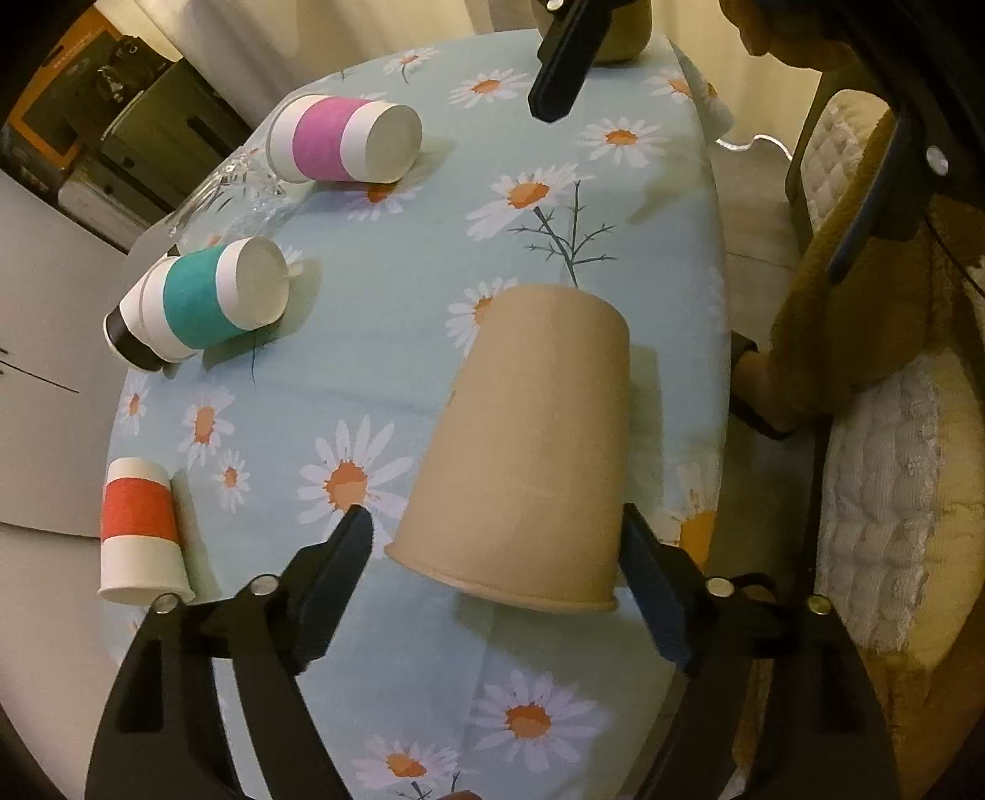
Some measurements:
To pick up the plain tan paper cup, how wide is it across (metres)? Answer: 0.053 m
For this image, determine the depth of the daisy tablecloth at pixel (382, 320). In metres, please. Answer: 0.180 m
The daisy tablecloth is how far from the plain tan paper cup at pixel (530, 443) (metres)? Answer: 0.123 m
